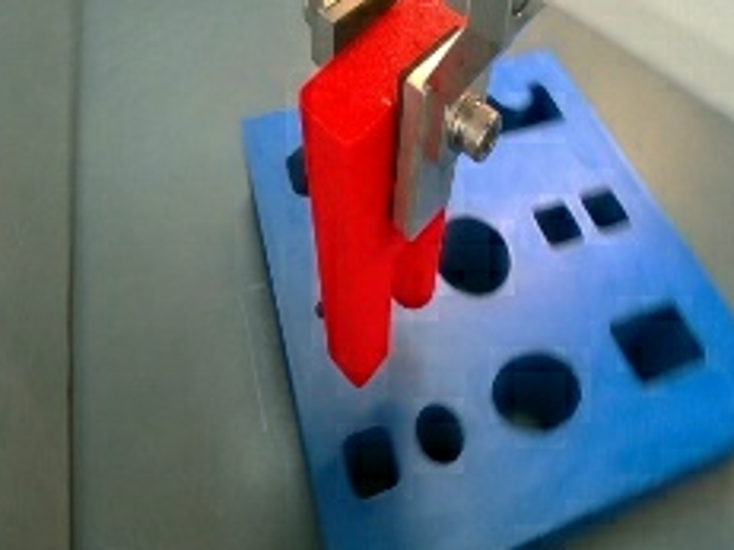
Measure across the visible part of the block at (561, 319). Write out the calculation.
True size ≈ 22.7 cm
Edges: (293, 382), (711, 285)
Apparent size = √((711 − 293)² + (382 − 285)²) = 429 px
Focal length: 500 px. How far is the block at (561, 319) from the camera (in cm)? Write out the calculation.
Distance = focal length × true size ÷ apparent size = 500 × 22.7 ÷ 429 = 26.5 cm
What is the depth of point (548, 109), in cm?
34.4
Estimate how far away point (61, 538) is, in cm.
23.8
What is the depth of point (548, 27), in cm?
46.6
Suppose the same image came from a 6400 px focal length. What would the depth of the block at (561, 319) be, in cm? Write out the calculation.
Distance = focal length × true size ÷ apparent size = 6400 × 22.7 ÷ 429 = 338.6 cm
